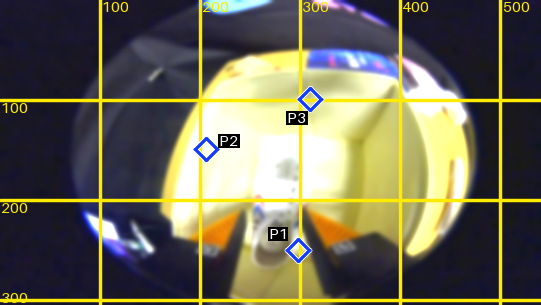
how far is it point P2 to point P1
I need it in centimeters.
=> They're about 23.7 centimeters apart.
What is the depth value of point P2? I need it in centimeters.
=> Depth: 13.0 centimeters.
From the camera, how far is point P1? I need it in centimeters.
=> I'd estimate 19.4 centimeters.
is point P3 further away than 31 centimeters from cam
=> Nope
